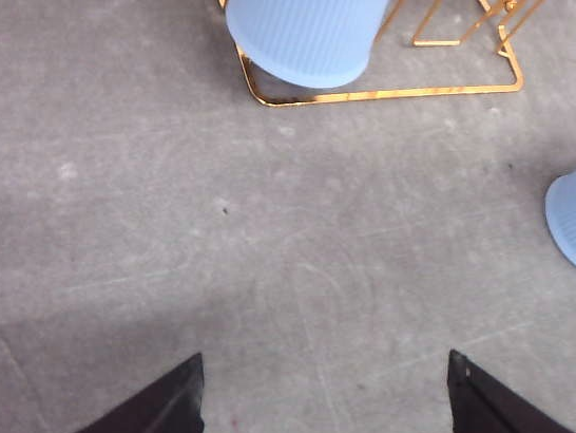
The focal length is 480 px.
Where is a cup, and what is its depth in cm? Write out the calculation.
Location: (310, 42)
Endpoints: (237, 44), (371, 44)
Apparent size = 371 − 237 = 134 px
True size ≈ 7.3 cm
Distance = focal length × true size ÷ apparent size = 480 × 7.3 ÷ 134 = 26.1 cm
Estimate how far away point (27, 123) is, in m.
0.247
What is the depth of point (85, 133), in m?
0.256
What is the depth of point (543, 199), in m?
0.359
